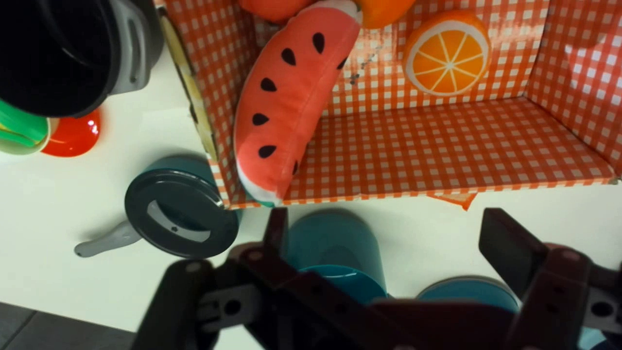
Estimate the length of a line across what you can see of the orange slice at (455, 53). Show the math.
Physical size ≈ 5.2 cm
Opposite edges: (407, 53), (490, 53)
Size in pixels = 490 - 407 = 83 px
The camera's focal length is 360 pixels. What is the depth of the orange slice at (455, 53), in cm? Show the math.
Distance = focal length * physical size / size in pixels = 360 * 5.2 / 83 = 22.6 cm
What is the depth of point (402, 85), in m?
0.287
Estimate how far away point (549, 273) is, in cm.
9.9
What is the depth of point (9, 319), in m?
0.705
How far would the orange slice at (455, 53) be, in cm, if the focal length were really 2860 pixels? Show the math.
Distance = focal length * physical size / size in pixels = 2860 * 5.2 / 83 = 179.2 cm
